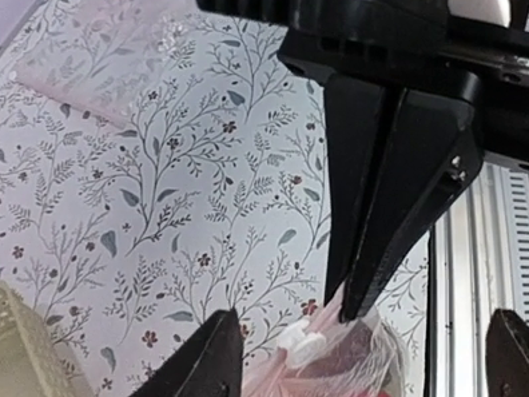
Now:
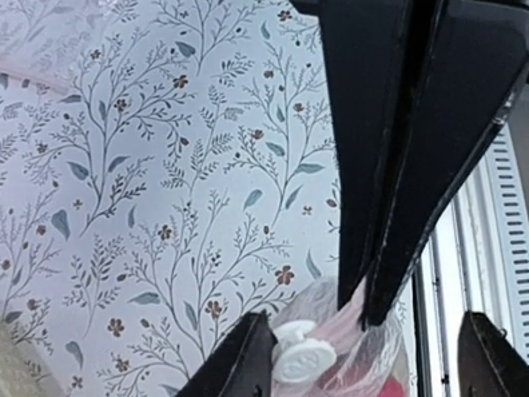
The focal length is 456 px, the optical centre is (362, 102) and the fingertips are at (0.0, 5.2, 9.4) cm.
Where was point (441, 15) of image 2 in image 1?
[402, 102]
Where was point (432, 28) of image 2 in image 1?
[396, 110]
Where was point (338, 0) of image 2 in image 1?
[337, 86]
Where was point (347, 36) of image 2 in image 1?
[341, 112]
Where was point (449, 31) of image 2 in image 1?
[406, 113]
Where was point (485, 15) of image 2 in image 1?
[432, 104]
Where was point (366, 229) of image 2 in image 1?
[346, 246]
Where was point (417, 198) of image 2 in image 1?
[382, 226]
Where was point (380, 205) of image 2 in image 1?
[357, 230]
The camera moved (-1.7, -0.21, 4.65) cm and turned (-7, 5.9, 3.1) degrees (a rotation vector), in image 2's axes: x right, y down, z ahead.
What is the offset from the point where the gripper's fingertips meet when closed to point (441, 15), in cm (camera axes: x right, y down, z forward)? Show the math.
Match in image 1: (402, 102)
Lens distortion: small
With the camera's turn undone = (402, 102) rotated by (7, -5.9, -3.1) degrees = (353, 45)
Parallax in x = 353 − 441 = -88 px
Pixels from centre = 353 − 362 = -9 px
Depth = (focal length × move right − pixels from centre × move ahead) / parallax = (456 × (-1.7) − (-9) × 4.65) / (-88) = (-775.2 − (-41.85)) / (-88) = -733.35 / (-88) = 8.3 cm
Right of the camera = (x − centre x) × depth / focal length = (441 − 362) × 8.3 / 456 = 1.4 cm
Down from the camera = (y − centre y) × depth / focal length = (15 − 102) × 8.3 / 456 = -1.6 cm
Offset = (right, down, depth) − fingertips = (1.4, -1.6, 8.3) − (0.0, 5.2, 9.4) = (1.4, -6.8, -1.1) cm
Would the fingertips close on that exact spot? no
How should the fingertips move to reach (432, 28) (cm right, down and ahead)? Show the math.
Match in image 1: (396, 110)
Lens distortion: small
With the camera's turn undone = (396, 110) rotated by (7, -5.9, -3.1) degrees = (348, 54)
Parallax in x = 348 − 432 = -84 px
Pixels from centre = 348 − 362 = -14 px
Depth = (focal length × move right − pixels from centre × move ahead) / parallax = (456 × (-1.7) − (-14) × 4.65) / (-84) = (-775.2 − (-65.1)) / (-84) = -710.1 / (-84) = 8.5 cm
Right of the camera = (x − centre x) × depth / focal length = (432 − 362) × 8.5 / 456 = 1.3 cm
Down from the camera = (y − centre y) × depth / focal length = (28 − 102) × 8.5 / 456 = -1.4 cm
Offset = (right, down, depth) − fingertips = (1.3, -1.4, 8.5) − (0.0, 5.2, 9.4) = (1.3, -6.6, -0.9) cm
Would the fingertips close on that exact spot? no
